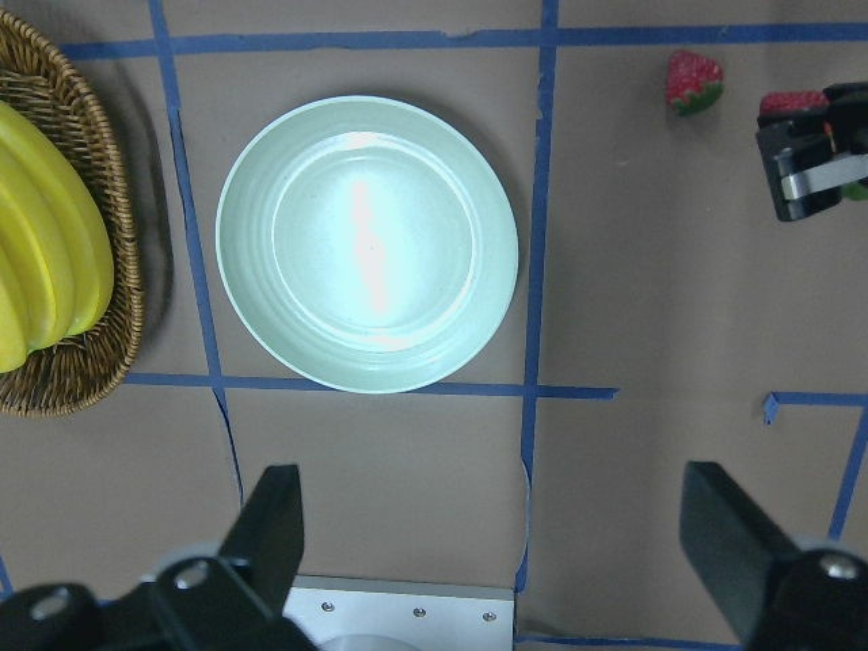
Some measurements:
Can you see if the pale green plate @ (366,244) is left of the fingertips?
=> Yep.
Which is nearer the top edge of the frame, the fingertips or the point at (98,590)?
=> The fingertips.
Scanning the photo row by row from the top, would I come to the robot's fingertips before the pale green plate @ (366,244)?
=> Nope.
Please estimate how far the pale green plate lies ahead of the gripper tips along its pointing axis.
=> 27.5 cm.
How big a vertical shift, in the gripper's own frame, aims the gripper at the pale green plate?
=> Up: 3.5 cm.
